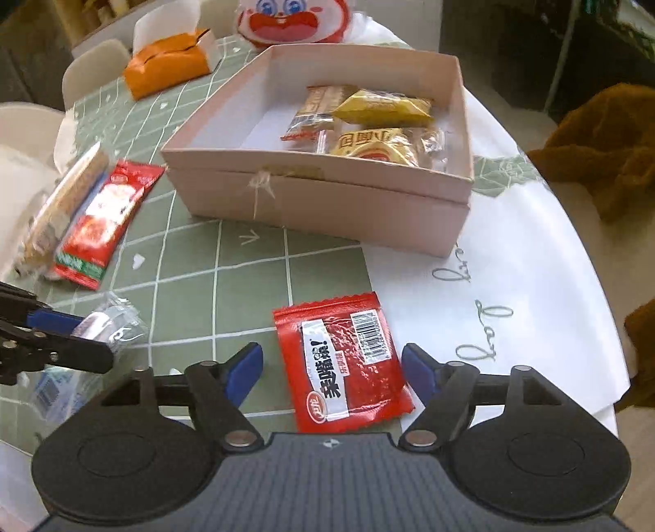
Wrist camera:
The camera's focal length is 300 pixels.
Need depth of the surface at (526, 83) from the camera. Report lengths in cm. Answer: Roughly 149.6 centimeters
From the camera's point of view, is the surface at (285, 203) more than 30 centimeters away? Return a boolean. Answer: False
Can you see the rectangular pink cardboard box? Return a boolean. Answer: True
Say the depth of the flat glossy red sachet at (342, 361). Report lengths in cm. If something is missing from the image, reply "NOT_FOUND". Answer: Roughly 13.9 centimeters
